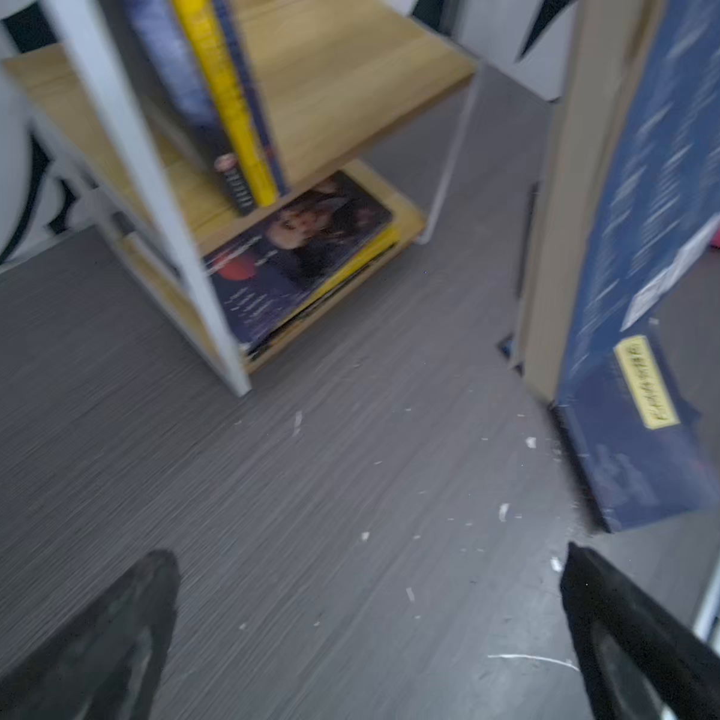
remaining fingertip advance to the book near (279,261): 30.7 centimeters.
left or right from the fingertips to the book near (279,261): Left.
